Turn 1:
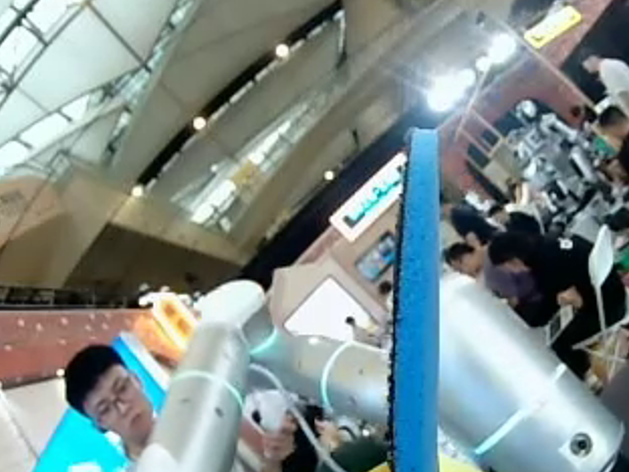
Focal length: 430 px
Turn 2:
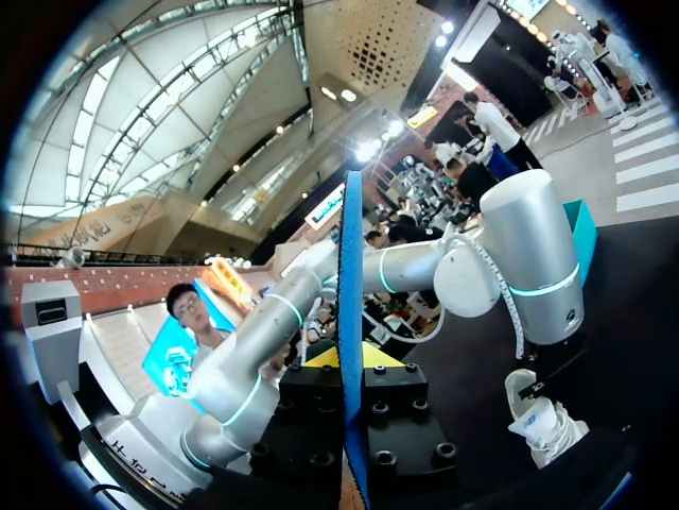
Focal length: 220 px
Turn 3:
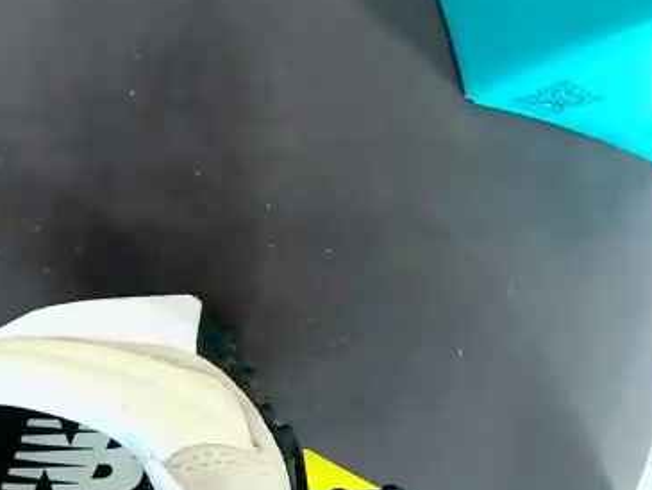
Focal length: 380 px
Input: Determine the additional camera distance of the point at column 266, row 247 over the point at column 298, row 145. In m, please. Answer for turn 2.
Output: The gap is 0.98 m.
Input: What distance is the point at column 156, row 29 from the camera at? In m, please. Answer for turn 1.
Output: Depth: 4.89 m.
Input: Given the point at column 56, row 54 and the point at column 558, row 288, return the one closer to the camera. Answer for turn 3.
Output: Closer: the point at column 56, row 54
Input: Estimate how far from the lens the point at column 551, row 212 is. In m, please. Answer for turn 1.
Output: It's roughly 4.61 m from the lens.
